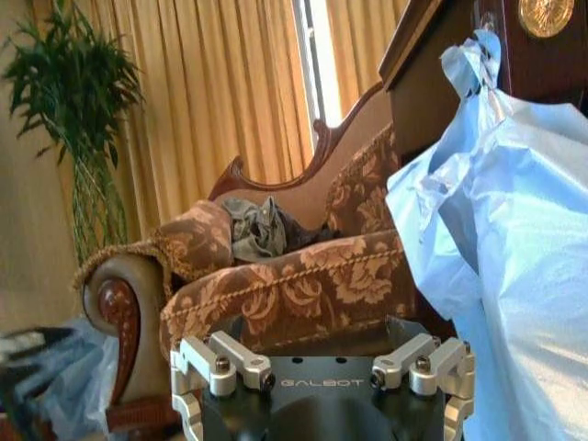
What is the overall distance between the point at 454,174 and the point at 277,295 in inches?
32.05

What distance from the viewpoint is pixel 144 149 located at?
267.5 cm

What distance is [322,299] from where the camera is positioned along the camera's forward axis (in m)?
1.006

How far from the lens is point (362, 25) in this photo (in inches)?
94.90

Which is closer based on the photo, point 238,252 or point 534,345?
point 534,345

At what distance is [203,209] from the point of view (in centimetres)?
155.3

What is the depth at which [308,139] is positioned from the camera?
2.527 m

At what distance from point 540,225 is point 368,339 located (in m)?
0.908

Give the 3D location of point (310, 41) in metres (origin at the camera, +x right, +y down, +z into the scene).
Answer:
(0.113, -1.165, 2.498)

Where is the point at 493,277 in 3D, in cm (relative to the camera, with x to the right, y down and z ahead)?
(15.9, 3.1, 24.1)

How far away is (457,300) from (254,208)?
1589 millimetres

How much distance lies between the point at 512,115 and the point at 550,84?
4.3 centimetres

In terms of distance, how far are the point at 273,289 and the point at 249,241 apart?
0.560m

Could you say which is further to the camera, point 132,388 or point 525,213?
point 132,388

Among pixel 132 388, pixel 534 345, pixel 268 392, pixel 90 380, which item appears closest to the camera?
pixel 268 392

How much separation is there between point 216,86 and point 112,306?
6.006 ft

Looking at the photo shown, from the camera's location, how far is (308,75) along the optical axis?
253.0cm

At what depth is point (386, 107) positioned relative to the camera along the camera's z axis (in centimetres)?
188.3

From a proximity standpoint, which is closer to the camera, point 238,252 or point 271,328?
point 271,328

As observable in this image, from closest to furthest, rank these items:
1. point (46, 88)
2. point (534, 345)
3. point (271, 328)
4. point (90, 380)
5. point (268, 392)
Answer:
1. point (268, 392)
2. point (534, 345)
3. point (271, 328)
4. point (90, 380)
5. point (46, 88)

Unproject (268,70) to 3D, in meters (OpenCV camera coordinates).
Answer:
(-0.242, -0.987, 2.503)

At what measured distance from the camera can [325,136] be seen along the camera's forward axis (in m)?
1.999

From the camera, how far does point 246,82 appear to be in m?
2.539
